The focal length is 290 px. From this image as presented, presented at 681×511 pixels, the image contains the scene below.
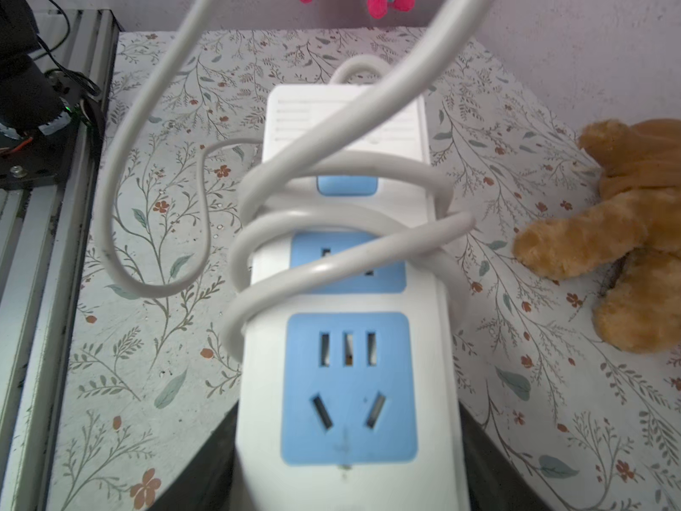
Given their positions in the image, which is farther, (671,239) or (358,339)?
(671,239)

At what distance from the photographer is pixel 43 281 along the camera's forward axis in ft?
0.905

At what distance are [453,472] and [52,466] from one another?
0.283 m

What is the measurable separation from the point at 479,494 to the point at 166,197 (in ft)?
1.205

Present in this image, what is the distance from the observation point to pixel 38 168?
12.61 inches

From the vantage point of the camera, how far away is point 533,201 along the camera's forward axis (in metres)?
0.383

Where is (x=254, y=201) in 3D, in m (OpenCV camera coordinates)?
(-0.024, -0.014, 0.081)

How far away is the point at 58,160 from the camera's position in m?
0.329

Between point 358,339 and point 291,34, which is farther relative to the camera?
point 291,34

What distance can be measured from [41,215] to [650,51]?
2.634 ft

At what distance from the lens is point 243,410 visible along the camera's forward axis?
7.3cm

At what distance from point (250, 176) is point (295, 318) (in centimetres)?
3.8

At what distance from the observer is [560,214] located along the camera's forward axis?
376mm

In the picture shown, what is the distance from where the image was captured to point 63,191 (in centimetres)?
33.1

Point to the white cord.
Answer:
(343, 222)

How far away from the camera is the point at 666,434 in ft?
0.817

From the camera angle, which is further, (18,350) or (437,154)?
(437,154)

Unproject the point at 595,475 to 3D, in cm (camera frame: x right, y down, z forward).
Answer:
(21.0, 16.8, 23.0)
